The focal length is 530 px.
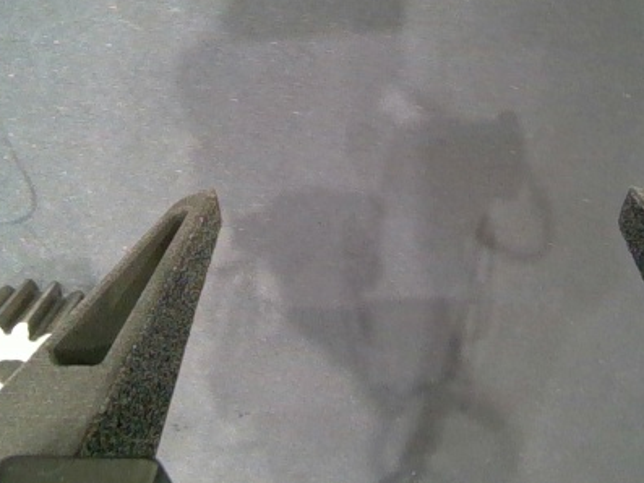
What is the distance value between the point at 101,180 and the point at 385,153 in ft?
0.366

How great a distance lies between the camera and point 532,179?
217 millimetres

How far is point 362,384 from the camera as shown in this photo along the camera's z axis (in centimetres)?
26.8

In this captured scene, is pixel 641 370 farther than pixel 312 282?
Yes

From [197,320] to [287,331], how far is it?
41 mm

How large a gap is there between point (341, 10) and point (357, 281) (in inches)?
4.48

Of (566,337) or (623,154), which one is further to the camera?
(566,337)

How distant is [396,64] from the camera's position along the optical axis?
19.4 centimetres

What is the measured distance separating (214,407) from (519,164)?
18.7 cm

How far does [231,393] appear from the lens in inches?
10.51

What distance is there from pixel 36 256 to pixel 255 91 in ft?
0.378

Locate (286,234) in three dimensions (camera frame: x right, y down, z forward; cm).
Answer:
(-1.4, -0.3, 22.6)

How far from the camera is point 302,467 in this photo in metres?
0.295

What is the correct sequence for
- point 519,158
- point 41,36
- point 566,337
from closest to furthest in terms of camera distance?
point 41,36, point 519,158, point 566,337

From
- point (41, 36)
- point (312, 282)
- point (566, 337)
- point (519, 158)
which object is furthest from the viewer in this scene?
point (566, 337)

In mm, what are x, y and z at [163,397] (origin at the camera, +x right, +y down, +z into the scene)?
(-28, 28, 97)

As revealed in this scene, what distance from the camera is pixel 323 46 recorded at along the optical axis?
0.191 m

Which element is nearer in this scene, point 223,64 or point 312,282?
point 223,64

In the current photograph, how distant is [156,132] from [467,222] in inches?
5.20

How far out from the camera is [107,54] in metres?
0.191

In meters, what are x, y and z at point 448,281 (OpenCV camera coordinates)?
(0.059, 0.018, 0.240)

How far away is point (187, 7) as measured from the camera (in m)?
0.184

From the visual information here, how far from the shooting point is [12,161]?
208mm
